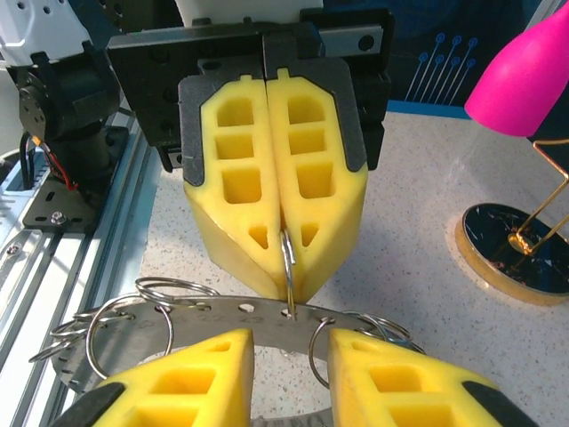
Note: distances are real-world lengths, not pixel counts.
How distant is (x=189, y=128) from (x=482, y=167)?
0.628m

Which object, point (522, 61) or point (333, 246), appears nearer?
point (333, 246)

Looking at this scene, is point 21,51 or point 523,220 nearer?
point 21,51

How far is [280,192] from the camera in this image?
93 mm

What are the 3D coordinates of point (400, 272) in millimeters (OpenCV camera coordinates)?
(133, 64, 403)

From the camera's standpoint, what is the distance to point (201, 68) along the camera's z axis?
0.380 feet

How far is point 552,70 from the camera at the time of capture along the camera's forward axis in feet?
1.104

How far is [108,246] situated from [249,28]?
1.058ft

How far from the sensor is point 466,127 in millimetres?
707

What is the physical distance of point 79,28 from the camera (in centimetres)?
31.9

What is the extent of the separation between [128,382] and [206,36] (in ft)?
0.344

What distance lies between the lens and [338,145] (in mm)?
99

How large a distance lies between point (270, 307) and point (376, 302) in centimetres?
29.5

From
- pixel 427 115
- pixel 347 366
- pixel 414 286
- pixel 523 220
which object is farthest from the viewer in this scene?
pixel 427 115

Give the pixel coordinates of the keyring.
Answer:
[188, 283]

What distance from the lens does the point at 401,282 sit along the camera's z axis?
0.393 metres

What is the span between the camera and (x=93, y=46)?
13.07 inches

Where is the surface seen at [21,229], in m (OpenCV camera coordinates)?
(-0.275, 0.013, 0.359)
